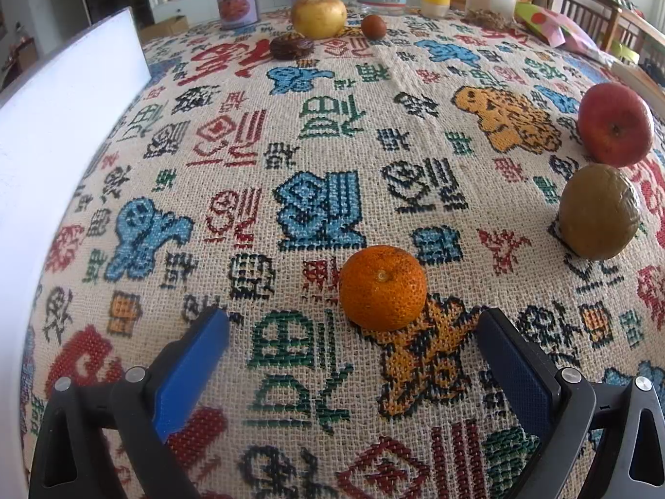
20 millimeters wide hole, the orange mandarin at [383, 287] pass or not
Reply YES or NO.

NO

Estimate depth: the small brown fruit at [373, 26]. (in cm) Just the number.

27.8

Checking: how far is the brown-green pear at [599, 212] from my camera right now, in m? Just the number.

0.101

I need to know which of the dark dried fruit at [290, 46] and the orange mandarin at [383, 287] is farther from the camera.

dark dried fruit

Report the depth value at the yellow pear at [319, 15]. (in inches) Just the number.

10.4

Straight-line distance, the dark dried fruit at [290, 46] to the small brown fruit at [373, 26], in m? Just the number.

0.099

